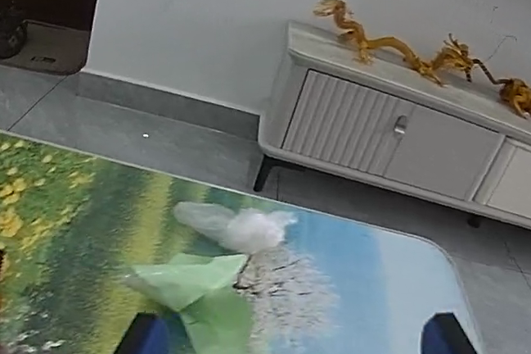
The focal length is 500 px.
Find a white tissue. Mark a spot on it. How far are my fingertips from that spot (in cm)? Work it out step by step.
Where the fingertips would meet: pixel (294, 320), depth ≈ 13.1 cm
White tissue: pixel (241, 230), depth ≈ 39.3 cm
Ahead = object depth − fingertip depth = 39.3 − 13.1 = 26.2 cm
Right of the fingertips ≈ -4.2 cm
Down from the fingertips ≈ -0.3 cm
Total distance = √(ahead² + right² + down²) = √(26.2² + (-4.2)² + (-0.3)²) = 26.5 cm
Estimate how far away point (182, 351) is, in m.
0.308
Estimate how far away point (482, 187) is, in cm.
138.4
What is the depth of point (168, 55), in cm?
148.1
